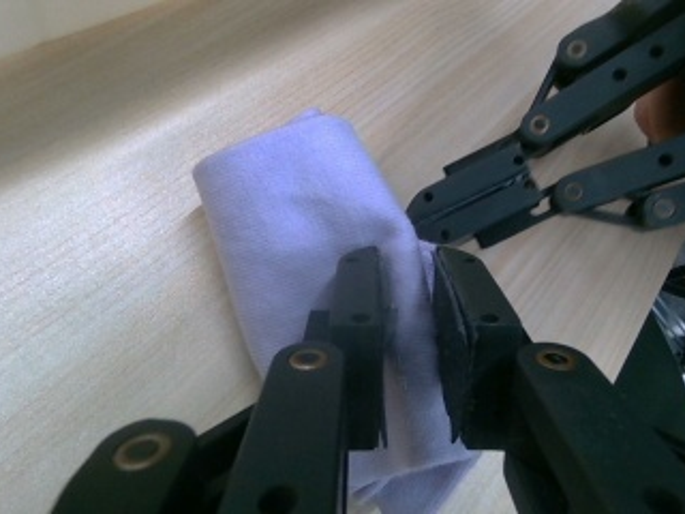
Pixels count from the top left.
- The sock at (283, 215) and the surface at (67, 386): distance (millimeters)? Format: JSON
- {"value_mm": 69}
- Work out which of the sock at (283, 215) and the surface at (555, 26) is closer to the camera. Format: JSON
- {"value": "sock at (283, 215)"}
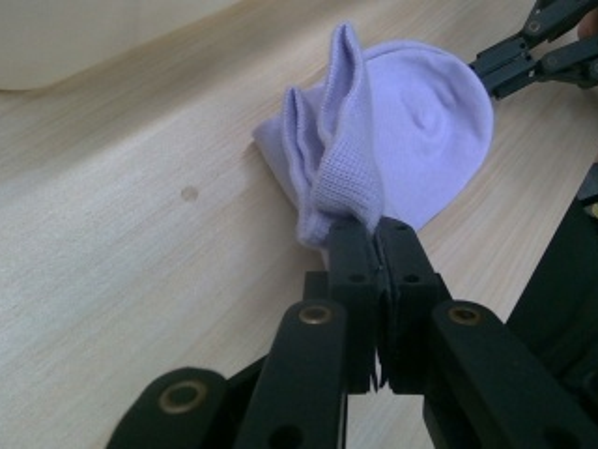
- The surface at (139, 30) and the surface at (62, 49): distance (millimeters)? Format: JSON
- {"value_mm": 31}
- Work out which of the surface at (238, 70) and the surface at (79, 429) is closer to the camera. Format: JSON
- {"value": "surface at (79, 429)"}
